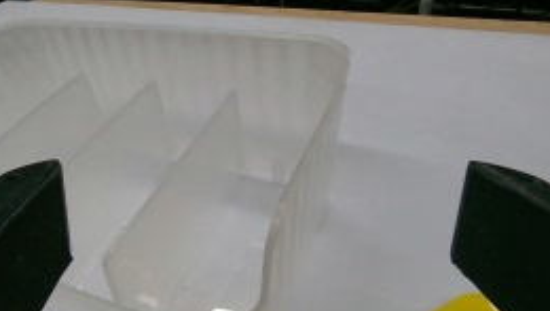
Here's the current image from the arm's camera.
depth reading for the surface at [400, 263]	23.1cm
nearer item, the surface at [529, 47] vs the surface at [138, 227]	the surface at [138, 227]
Euclidean the surface at [15, 64]–the surface at [138, 227]	18.3cm
the surface at [15, 64] z distance from camera	28.6cm
deeper of the surface at [202, 180] and the surface at [257, 155]	the surface at [257, 155]
3D distance between the surface at [257, 155] and the surface at [263, 5]	186.4cm
